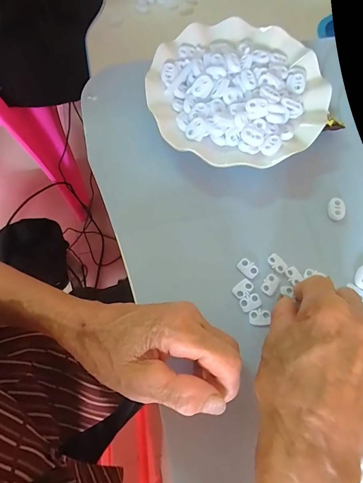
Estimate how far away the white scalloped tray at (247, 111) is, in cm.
32.2
